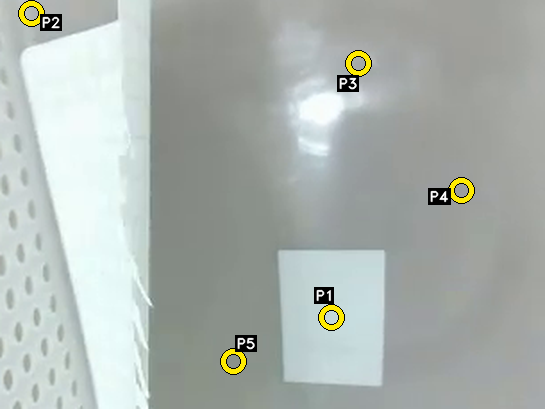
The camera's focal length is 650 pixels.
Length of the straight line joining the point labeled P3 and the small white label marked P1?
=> Looks like 84 millimetres.
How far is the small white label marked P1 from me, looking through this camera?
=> I'd say 219 millimetres.
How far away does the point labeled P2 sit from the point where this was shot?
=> Roughly 209 millimetres.
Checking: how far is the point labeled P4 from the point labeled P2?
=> I get 155 millimetres.
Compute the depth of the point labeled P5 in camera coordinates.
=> The depth is 230 millimetres.
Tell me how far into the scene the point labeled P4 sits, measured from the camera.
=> 202 millimetres or so.
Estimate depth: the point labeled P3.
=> Roughly 197 millimetres from the viewpoint.
